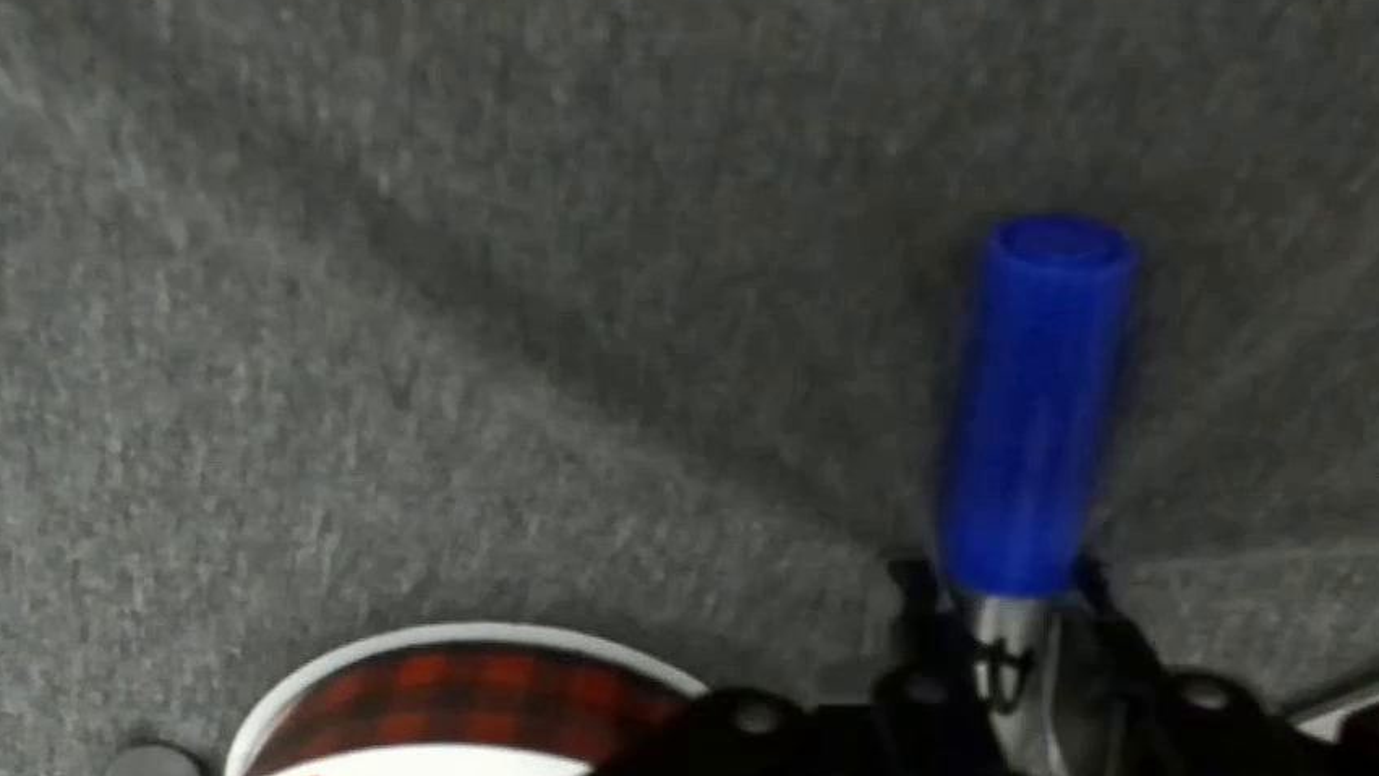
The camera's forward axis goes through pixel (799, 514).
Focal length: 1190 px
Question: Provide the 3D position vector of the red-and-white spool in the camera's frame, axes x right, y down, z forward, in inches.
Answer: [-1.9, 1.1, 6.5]

